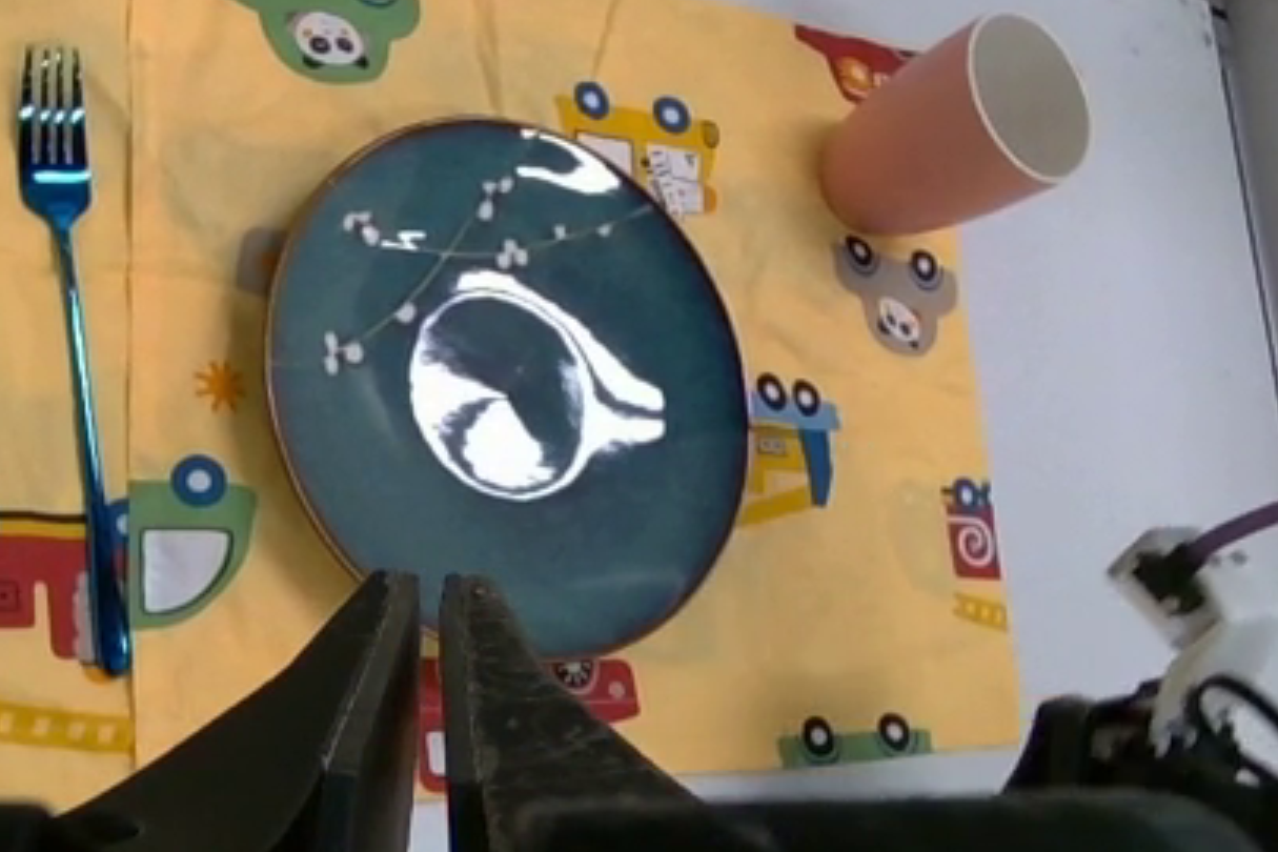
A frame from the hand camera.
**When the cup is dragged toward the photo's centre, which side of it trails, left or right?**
Right.

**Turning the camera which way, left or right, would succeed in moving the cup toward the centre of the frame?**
Right.

